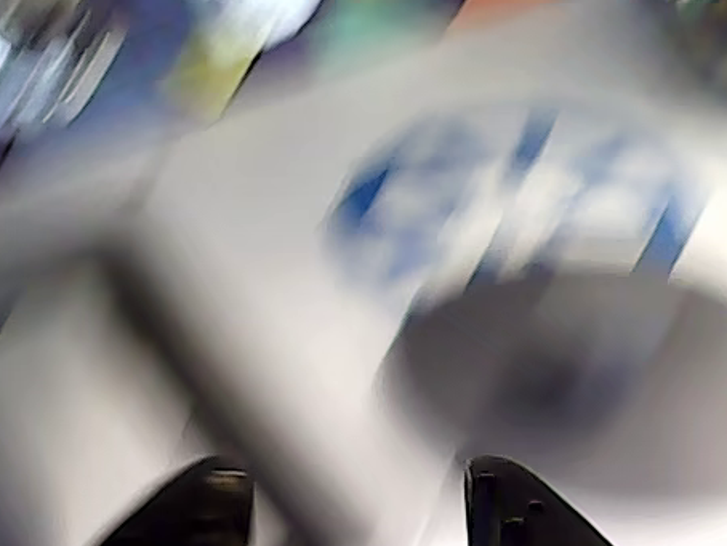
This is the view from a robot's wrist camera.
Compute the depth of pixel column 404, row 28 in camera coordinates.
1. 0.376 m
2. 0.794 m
1. 0.376 m

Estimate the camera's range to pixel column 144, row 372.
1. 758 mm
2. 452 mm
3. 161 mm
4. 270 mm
4. 270 mm

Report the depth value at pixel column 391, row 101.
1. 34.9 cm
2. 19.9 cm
1. 34.9 cm

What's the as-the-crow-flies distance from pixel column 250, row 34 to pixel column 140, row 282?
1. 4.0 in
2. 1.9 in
1. 4.0 in

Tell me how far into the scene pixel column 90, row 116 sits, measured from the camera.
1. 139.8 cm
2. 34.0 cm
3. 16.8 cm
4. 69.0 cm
2. 34.0 cm

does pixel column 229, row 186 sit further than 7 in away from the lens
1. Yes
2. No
1. Yes

